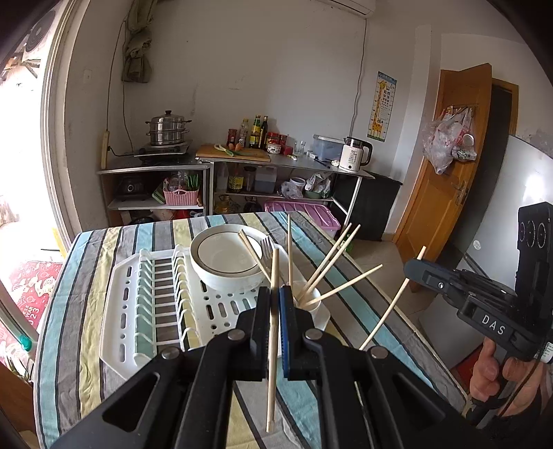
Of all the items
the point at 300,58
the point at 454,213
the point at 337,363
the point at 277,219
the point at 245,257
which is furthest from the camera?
the point at 300,58

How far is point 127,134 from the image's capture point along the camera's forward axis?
1.172 metres

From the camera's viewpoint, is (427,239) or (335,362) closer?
(335,362)

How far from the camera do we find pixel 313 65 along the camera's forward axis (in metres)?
1.233

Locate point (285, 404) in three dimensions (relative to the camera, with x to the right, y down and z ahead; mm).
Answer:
(17, 229, 225)

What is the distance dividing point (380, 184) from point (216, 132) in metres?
1.471

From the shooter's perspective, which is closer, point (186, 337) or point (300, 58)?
point (186, 337)

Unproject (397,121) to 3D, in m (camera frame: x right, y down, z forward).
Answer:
(1.211, -1.139, 1.586)

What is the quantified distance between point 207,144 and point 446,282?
59.27 inches

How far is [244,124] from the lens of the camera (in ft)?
4.598

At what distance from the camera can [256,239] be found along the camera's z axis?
1.353ft

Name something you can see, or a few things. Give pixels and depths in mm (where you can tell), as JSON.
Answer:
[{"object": "white utensil cup", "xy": [311, 301], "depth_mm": 318}, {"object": "single chopstick", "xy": [273, 332]}, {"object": "white bowl", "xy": [225, 256], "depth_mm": 397}, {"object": "bench", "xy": [86, 276]}, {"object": "white drying rack", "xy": [138, 301], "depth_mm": 314}]

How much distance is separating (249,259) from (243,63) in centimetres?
152.6

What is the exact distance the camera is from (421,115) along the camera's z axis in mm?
1360

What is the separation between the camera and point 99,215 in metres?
1.003

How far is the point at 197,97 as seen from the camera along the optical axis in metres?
1.232

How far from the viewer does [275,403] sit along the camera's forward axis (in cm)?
22.6

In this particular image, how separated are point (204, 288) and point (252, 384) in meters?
0.204
